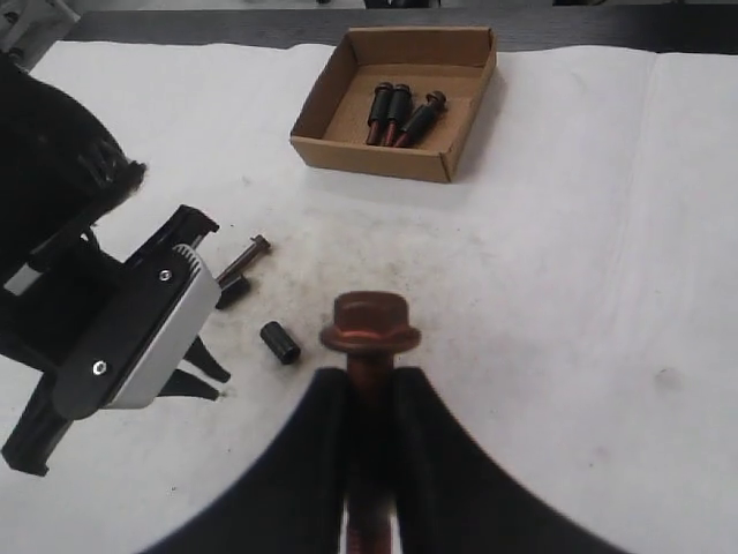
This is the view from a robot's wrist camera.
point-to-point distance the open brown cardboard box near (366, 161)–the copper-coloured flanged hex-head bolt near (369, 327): 41.1 cm
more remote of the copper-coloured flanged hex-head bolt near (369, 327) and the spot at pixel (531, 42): the spot at pixel (531, 42)
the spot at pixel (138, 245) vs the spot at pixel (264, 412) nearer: the spot at pixel (264, 412)
